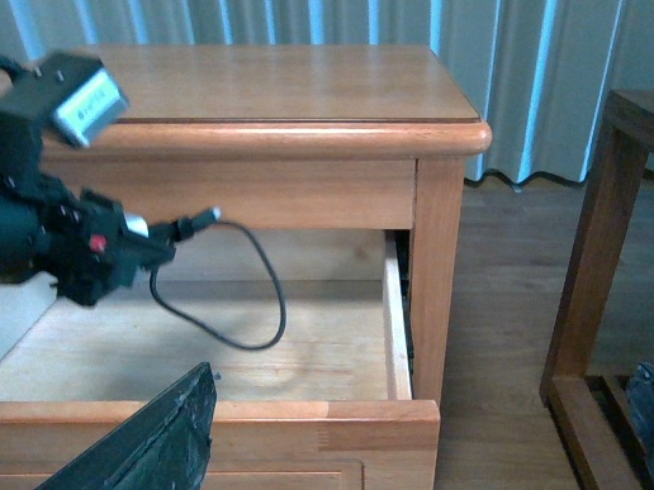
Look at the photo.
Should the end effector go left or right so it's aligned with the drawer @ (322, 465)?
Left.
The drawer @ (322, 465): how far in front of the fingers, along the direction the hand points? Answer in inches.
It's 3.9 inches.
